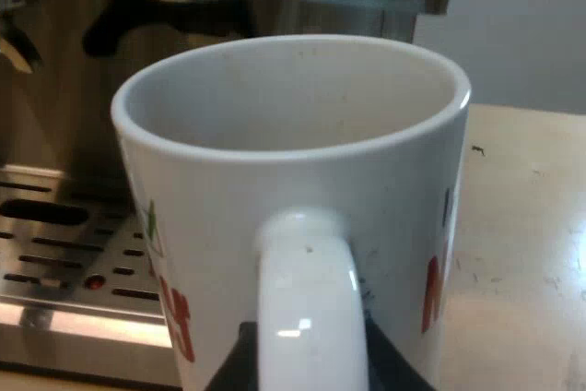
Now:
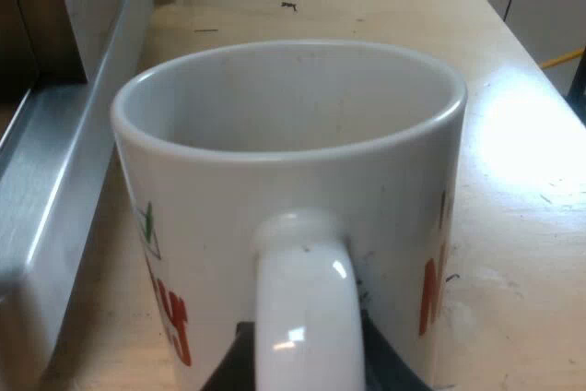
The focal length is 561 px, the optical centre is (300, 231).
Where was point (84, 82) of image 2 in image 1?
hidden
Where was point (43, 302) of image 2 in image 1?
out of view
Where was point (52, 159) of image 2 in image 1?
hidden
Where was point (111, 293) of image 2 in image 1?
hidden
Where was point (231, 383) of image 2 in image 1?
on the gripper
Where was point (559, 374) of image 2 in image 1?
out of view
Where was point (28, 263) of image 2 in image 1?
hidden
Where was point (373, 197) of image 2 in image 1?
moved
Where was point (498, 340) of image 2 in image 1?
out of view
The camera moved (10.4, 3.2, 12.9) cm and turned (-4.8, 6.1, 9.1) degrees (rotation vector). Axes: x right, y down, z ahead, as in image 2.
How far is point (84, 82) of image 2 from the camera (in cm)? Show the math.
In image 1: hidden, so can't triangulate
Estimated depth: about 25.3 cm
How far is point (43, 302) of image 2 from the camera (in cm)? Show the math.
In image 1: out of view, so can't triangulate
Estimated depth: about 18.5 cm
